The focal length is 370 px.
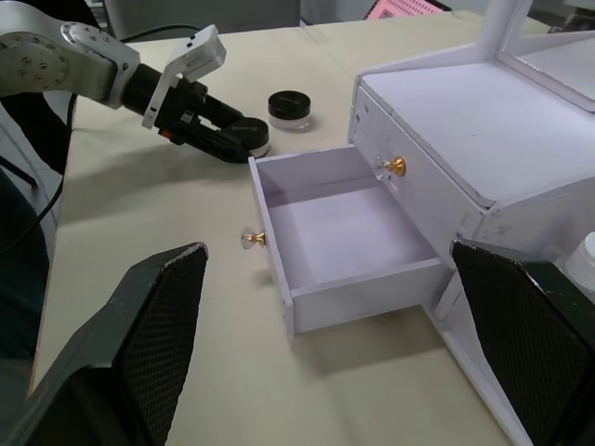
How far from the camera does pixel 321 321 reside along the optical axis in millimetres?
244

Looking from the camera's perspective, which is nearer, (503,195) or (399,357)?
(503,195)

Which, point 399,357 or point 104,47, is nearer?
point 399,357

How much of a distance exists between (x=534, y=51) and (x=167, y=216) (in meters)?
0.358

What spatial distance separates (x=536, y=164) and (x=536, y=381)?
0.559ft

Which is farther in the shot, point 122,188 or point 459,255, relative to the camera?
point 122,188

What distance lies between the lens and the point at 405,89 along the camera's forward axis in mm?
265

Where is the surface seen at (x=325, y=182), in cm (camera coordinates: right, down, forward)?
(2.6, -3.4, 34.2)

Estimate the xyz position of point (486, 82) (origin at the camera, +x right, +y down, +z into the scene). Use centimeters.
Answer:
(14.5, -10.5, 27.8)

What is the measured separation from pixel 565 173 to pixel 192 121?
307mm

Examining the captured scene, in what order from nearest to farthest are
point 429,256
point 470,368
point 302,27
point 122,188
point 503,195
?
point 503,195 → point 470,368 → point 429,256 → point 122,188 → point 302,27

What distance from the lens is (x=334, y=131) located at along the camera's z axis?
1.472 feet

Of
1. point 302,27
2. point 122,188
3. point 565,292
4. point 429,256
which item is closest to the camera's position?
point 565,292

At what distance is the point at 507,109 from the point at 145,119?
0.306 metres

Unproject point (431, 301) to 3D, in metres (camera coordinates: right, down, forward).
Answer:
(0.096, 0.059, 0.262)

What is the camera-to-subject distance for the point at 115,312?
6.2 cm

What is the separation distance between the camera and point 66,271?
29.4 cm

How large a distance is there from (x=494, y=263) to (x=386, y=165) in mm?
168

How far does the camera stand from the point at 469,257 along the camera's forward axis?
9.6 centimetres

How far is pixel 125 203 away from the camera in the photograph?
350 millimetres

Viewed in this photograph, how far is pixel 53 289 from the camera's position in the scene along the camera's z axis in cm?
28.2

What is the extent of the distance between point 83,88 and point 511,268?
375mm

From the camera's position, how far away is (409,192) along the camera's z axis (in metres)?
0.244
